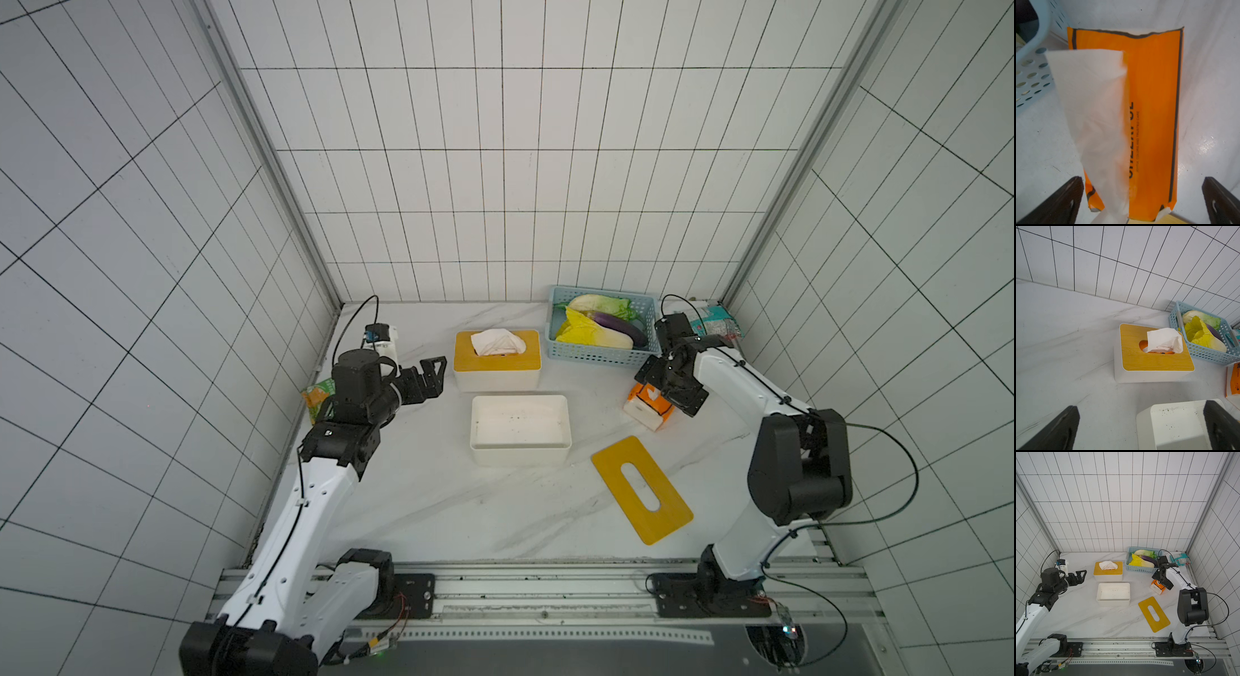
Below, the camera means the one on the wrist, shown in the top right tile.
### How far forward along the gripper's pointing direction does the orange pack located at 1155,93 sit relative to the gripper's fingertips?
1.0 inches.

